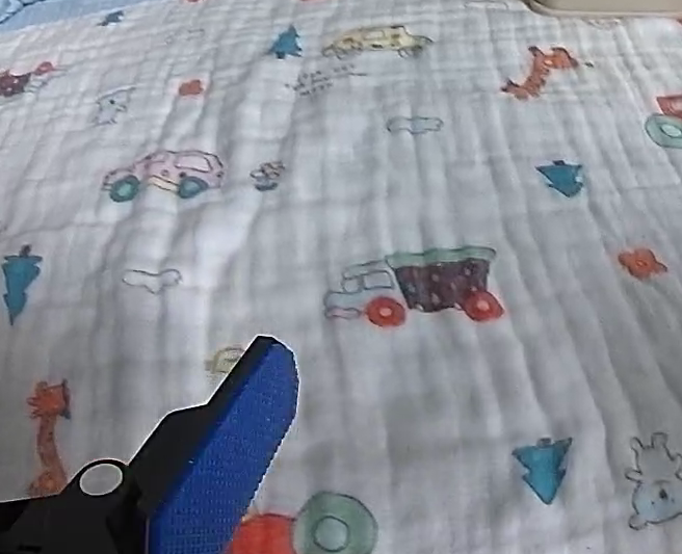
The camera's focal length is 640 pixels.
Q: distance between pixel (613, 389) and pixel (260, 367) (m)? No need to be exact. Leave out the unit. 0.11
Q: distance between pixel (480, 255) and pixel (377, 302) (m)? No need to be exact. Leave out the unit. 0.04
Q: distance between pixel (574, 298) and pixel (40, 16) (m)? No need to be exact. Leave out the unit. 0.36
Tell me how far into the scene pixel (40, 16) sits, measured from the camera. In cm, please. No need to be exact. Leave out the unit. 36
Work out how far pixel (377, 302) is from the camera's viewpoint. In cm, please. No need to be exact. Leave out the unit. 20
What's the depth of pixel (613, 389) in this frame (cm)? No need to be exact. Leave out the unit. 17
